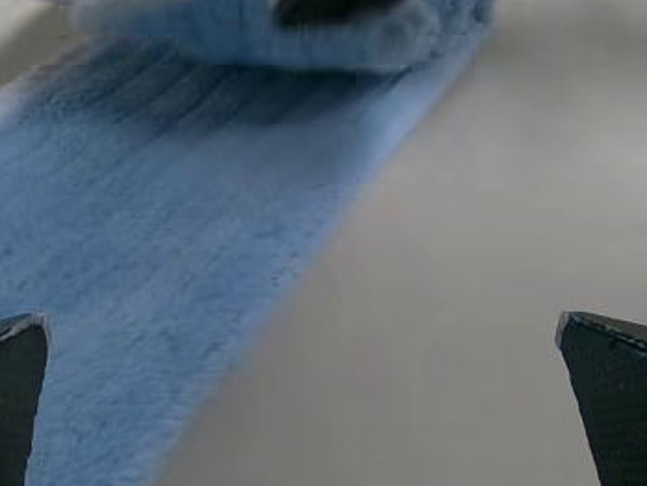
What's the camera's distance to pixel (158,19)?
~22.2 centimetres
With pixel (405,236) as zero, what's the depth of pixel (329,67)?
~4.1 centimetres
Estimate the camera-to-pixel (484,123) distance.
~23.2 centimetres
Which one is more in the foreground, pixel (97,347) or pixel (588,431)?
Pixel (588,431)
